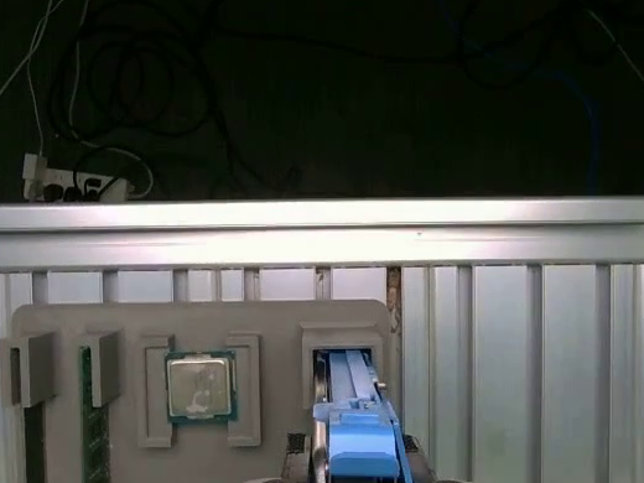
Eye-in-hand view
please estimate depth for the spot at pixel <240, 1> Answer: The range from the camera to the spot at pixel <240, 1> is 1.121 m.
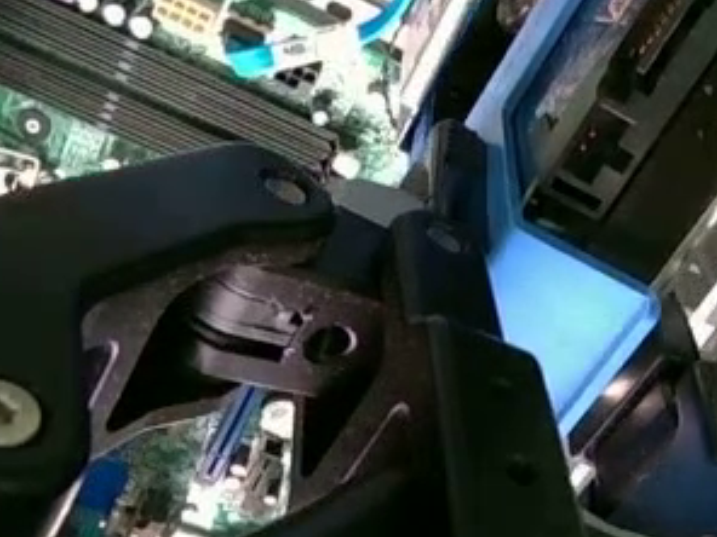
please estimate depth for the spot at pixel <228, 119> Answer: The range from the camera to the spot at pixel <228, 119> is 0.347 m.
